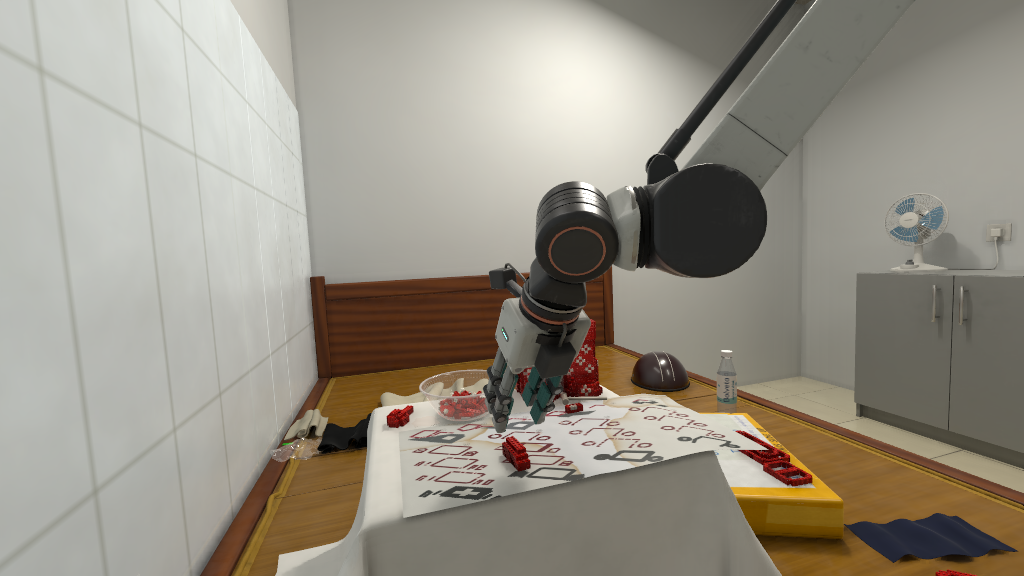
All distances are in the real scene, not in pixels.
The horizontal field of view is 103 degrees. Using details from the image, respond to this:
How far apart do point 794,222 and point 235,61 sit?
3287 millimetres

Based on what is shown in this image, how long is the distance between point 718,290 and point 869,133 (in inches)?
49.72

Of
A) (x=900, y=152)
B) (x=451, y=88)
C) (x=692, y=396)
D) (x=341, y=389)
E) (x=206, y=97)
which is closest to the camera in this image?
(x=206, y=97)

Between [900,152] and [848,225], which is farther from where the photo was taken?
[848,225]

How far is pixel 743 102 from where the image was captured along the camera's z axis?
0.359 meters

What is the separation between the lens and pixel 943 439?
6.348 feet

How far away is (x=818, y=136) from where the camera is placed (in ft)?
9.088

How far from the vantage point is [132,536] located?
575 millimetres

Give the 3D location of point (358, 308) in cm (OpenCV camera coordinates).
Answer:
(-75.8, 10.1, 201.8)

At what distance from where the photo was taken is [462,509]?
1.512ft

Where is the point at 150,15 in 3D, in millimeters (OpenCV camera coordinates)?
(-632, -477, 714)

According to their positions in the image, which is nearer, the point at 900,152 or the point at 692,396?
the point at 692,396

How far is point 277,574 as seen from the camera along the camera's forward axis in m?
0.738

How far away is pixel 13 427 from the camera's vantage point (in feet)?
1.342

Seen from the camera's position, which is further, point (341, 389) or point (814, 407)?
point (814, 407)

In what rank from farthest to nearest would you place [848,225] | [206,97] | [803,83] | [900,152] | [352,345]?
[848,225]
[900,152]
[352,345]
[206,97]
[803,83]

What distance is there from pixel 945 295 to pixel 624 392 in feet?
5.233

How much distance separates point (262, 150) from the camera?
1.332 metres

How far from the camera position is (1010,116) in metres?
1.922

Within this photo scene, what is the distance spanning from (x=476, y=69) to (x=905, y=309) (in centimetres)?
248.5

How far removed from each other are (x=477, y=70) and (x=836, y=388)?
3.022 m

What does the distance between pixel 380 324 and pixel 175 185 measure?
1.346 meters

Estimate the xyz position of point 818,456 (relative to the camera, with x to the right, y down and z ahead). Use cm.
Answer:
(79.5, 43.7, 106.0)
